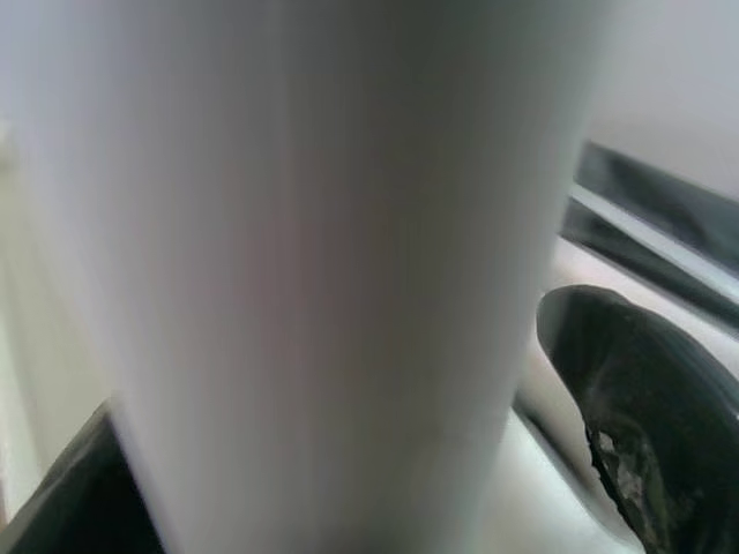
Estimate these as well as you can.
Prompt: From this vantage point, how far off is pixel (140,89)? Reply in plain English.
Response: Roughly 12.1 cm from the viewpoint.

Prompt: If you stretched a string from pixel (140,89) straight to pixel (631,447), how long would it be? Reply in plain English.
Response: Best guess: 13.2 cm.

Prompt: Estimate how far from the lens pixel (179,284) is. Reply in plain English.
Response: Depth: 11.8 cm.

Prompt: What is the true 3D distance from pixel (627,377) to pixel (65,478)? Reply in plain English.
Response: They're about 8.1 cm apart.

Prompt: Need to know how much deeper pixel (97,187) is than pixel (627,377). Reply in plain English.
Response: I'd say 7.0 cm.

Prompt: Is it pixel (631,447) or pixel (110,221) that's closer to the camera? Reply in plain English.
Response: Looks like pixel (631,447).

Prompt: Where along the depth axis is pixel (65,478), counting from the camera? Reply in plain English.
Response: Depth: 6.3 cm.

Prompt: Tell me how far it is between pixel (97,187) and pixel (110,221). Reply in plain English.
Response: Roughly 1.4 cm.

